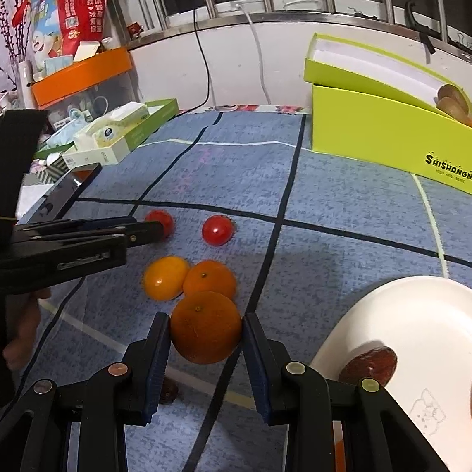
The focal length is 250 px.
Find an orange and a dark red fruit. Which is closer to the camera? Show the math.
Orange: at (206, 321), depth ≈ 10.6 cm
Dark red fruit: at (217, 227), depth ≈ 21.2 cm
Comparison: 10.6 < 21.2
Answer: orange
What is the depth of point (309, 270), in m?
0.184
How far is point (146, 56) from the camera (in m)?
0.532
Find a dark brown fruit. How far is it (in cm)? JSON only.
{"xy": [378, 364], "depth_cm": 10.7}
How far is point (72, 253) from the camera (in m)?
0.123
